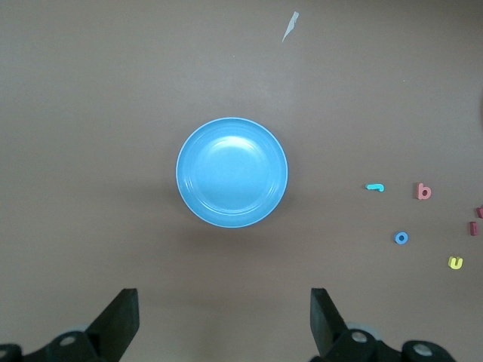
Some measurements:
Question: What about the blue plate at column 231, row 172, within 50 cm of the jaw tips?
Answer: Yes.

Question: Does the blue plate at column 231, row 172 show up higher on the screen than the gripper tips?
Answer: Yes.

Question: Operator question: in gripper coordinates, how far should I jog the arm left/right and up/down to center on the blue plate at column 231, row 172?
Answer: Left 1.3 cm, up 5.1 cm.

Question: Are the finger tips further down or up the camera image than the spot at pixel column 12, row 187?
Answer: Down.

